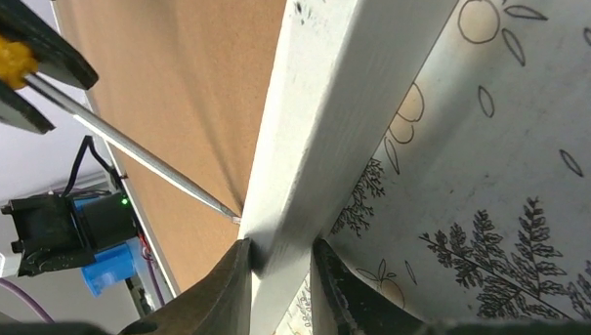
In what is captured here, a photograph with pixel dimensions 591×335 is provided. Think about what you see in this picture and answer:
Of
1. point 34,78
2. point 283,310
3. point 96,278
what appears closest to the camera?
point 34,78

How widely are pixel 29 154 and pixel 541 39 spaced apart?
2.818 feet

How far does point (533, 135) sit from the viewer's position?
75 millimetres

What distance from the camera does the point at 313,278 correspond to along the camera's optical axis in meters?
0.138

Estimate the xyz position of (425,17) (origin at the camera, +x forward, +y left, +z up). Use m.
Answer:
(0.079, -0.024, 0.027)

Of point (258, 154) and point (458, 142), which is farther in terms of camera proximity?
point (258, 154)

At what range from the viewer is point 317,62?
3.19 inches

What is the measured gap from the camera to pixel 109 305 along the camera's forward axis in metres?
2.207

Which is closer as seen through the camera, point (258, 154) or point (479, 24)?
point (479, 24)

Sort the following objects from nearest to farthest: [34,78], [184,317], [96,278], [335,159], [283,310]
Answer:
[184,317] < [335,159] < [34,78] < [283,310] < [96,278]

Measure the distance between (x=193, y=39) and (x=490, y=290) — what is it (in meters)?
0.153

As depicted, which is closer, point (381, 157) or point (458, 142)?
point (458, 142)

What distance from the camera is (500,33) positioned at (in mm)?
75

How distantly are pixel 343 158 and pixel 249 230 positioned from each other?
4.6 centimetres

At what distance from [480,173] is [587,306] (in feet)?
0.100

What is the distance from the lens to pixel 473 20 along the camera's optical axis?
0.258 ft

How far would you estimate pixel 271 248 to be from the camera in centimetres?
12.9

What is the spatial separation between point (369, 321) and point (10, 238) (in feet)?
1.571

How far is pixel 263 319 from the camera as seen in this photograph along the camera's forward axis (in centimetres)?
18.3

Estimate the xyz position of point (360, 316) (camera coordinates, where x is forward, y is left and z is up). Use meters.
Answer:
(0.077, -0.012, -0.028)

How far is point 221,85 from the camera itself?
6.94 inches

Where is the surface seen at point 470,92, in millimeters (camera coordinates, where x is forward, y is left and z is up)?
(84, -34, 14)
